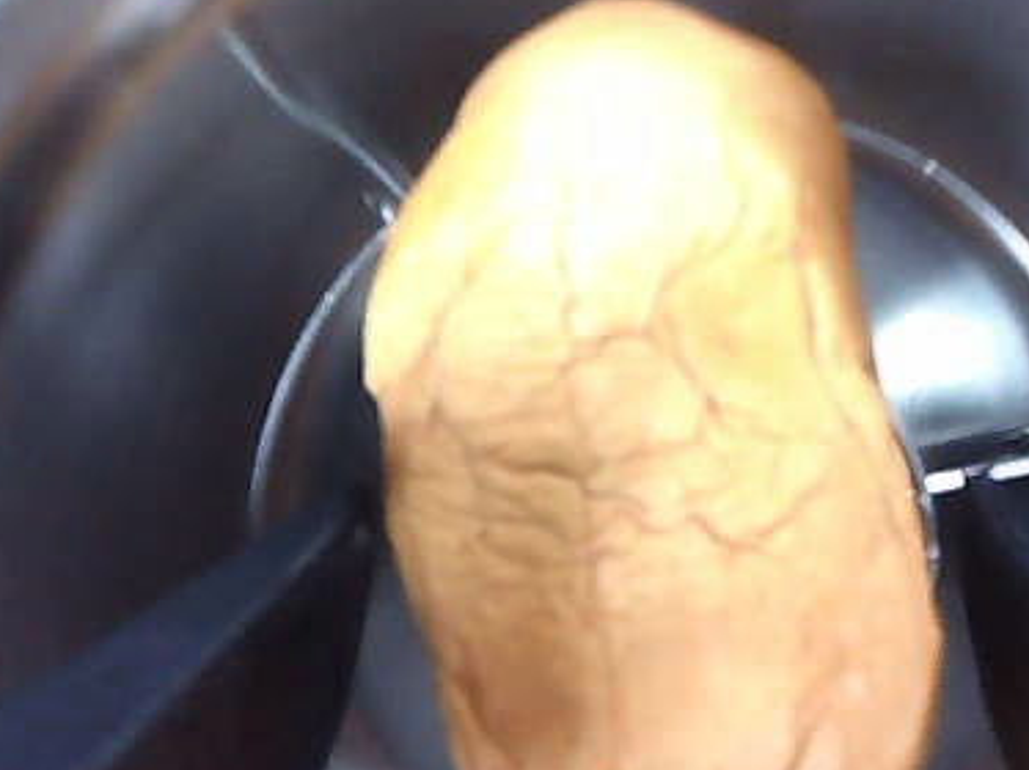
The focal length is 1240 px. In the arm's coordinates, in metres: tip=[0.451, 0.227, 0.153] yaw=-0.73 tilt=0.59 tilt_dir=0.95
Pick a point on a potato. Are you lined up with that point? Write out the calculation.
Potato: at (658, 444)
Where the gripper would land: (672, 519)
Gap right in the picture ≈ 0.000 m
Gap up in the picture ≈ 0.006 m
Picture right, in the arm's axes = (cos(yaw), sin(yaw)) = (cos(-0.73), sin(-0.73)) = (0.745, -0.667)
Picture up, in the arm's axes = (-sin(yaw), cos(yaw)) = (0.667, 0.745)
Move = gap right * picture right + gap up * picture up = 0.000 * (0.745, -0.667) + 0.006 * (0.667, 0.745) = (0.004, 0.004) m
Goal = tip + move = (0.451, 0.227) + (0.004, 0.004) = (0.455, 0.231) m
Length of the move = sqrt(0.004^2 + 0.004^2) = 0.006 m
Lined up (within 0.02 m)? 0.006 < 0.02, so yes
